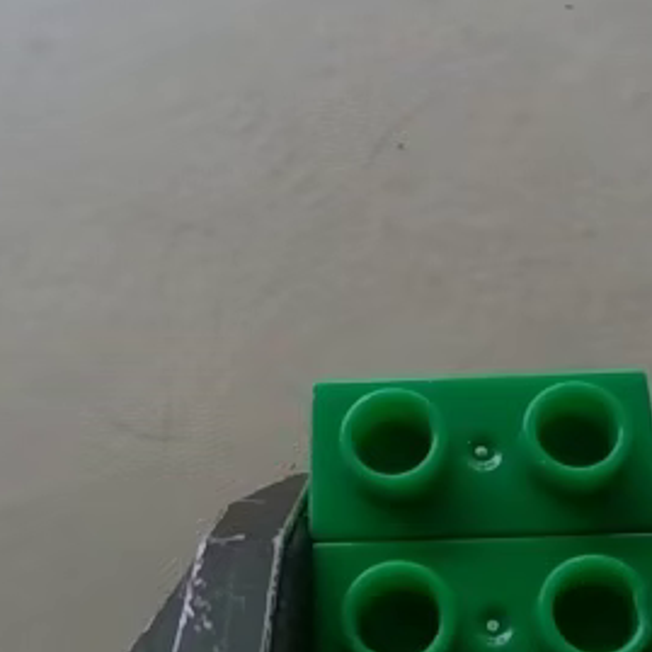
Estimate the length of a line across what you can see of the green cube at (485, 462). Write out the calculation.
Physical span ≈ 1.5 cm
Edge pixels: (483, 375), (487, 533)
Span in pixels = √((487 - 483)² + (533 - 375)²) = 158 px
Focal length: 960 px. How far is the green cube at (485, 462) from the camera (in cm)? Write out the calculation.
Distance = focal length · physical span / span in pixels = 960 · 1.5 / 158 = 9.1 cm
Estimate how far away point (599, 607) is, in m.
0.082
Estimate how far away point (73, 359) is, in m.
0.138
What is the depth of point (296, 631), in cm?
7.9
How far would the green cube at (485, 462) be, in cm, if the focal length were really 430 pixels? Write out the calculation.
Distance = focal length · physical span / span in pixels = 430 · 1.5 / 158 = 4.1 cm
